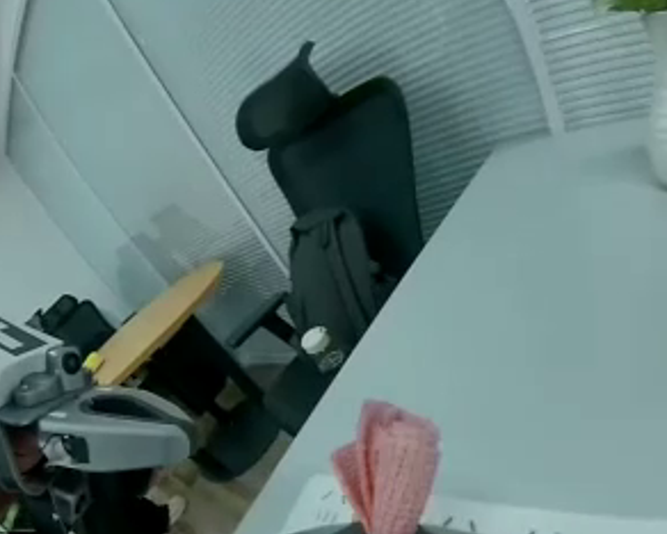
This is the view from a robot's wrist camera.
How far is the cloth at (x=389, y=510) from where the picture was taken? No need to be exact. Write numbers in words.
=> Three inches.
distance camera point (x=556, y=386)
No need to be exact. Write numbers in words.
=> Eight inches.
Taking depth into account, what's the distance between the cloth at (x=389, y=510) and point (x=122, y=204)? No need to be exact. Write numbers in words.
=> Eighty-nine inches.
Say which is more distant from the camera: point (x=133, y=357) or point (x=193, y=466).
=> Point (x=193, y=466).
